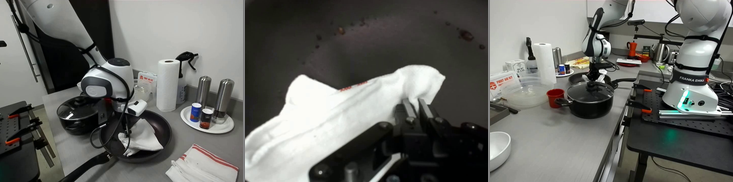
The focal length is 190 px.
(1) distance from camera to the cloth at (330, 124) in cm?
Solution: 16.2 centimetres
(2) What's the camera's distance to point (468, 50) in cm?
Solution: 16.1 centimetres
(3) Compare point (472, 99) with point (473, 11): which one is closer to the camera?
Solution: point (473, 11)
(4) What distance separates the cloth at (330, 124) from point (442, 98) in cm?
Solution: 11.0 centimetres
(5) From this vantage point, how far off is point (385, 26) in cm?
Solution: 15.2 centimetres
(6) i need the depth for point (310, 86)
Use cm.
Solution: 16.3 centimetres
